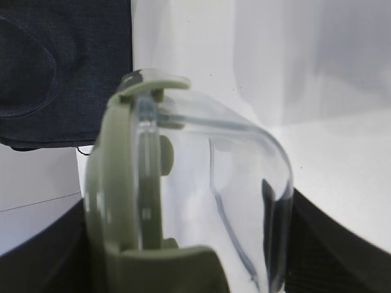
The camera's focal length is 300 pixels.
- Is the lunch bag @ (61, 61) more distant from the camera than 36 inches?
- no
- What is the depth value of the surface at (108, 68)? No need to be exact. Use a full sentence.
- The distance between the lens and the surface at (108, 68) is 16 inches.
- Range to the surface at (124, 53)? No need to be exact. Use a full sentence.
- Measured from the camera, the surface at (124, 53) is 17 inches away.
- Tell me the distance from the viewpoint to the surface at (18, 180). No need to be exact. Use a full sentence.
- The surface at (18, 180) is at a depth of 45 inches.
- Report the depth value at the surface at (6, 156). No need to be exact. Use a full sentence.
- The scene depth at the surface at (6, 156) is 42 inches.
